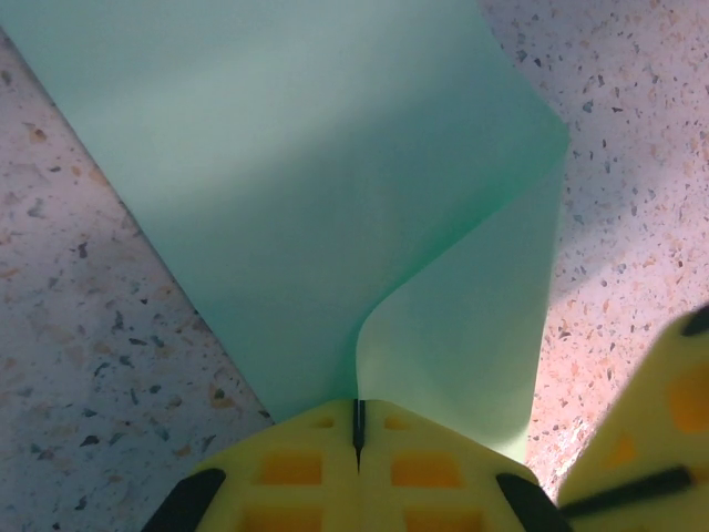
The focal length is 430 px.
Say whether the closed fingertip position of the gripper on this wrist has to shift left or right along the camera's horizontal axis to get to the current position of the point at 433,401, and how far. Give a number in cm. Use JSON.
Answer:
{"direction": "right", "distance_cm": 1.8}

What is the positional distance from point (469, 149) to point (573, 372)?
0.069m

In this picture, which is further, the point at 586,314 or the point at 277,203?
the point at 586,314

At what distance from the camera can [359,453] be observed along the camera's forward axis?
6.8 cm

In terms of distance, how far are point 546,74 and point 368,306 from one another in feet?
0.268

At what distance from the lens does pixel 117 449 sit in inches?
3.10

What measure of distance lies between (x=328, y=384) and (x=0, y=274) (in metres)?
0.063

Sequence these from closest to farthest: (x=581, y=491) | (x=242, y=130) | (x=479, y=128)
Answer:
(x=581, y=491), (x=242, y=130), (x=479, y=128)

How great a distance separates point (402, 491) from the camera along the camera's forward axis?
0.187ft

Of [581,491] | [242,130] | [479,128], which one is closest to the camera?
[581,491]

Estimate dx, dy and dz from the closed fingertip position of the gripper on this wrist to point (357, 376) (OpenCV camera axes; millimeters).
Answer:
(-1, -10, 3)

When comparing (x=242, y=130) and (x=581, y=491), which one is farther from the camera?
(x=242, y=130)

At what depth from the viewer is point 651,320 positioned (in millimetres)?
134

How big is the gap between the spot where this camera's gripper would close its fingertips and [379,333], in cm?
2.0

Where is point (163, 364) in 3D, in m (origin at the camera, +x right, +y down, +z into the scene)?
(-0.036, 0.019, 0.082)

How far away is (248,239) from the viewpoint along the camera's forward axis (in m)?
0.088

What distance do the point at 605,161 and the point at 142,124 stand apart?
0.123m

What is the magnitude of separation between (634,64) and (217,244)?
5.29 inches

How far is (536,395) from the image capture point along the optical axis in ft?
0.381

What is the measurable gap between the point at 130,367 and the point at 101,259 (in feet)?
0.067

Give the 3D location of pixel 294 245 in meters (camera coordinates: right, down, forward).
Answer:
(-0.013, -0.004, 0.091)

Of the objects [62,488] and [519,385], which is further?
[519,385]

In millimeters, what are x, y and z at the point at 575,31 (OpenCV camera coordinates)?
(63, -67, 122)

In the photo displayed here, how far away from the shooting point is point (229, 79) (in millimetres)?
86

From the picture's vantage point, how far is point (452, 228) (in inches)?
4.19

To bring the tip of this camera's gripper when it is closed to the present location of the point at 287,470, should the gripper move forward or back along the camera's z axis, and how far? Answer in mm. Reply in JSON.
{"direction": "back", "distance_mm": 24}

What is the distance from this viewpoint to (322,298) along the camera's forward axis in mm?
93
